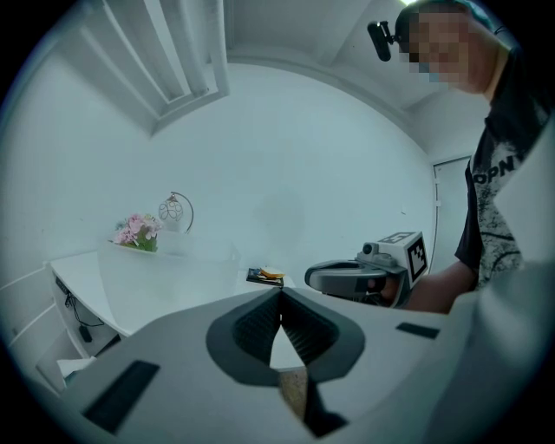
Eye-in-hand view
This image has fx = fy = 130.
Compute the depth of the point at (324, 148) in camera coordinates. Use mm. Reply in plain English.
The camera sees the point at (324, 148) at a depth of 870 mm.
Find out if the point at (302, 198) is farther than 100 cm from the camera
No
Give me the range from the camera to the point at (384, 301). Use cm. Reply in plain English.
The distance between the lens and the point at (384, 301) is 15.0 cm.
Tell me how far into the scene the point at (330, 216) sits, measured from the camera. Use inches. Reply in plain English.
From the lens, the point at (330, 216) is about 34.5 in away.
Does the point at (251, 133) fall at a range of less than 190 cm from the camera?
Yes
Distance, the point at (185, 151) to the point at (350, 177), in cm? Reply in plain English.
A straight line from the point at (185, 151) to the point at (350, 177) would be 121.3 cm long.
